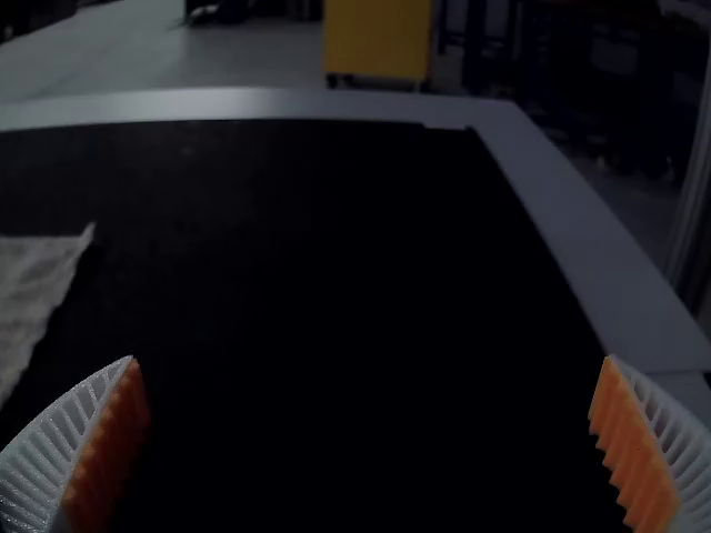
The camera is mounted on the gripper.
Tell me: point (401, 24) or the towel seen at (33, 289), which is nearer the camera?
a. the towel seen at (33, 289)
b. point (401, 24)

a

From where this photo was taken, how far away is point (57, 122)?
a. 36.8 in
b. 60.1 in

a

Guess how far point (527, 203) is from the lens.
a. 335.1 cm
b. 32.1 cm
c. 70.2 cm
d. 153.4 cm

c

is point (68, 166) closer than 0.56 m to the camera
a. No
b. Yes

a

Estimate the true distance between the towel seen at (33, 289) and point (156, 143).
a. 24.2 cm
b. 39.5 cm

b

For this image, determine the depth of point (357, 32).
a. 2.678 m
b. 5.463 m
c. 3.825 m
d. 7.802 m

c

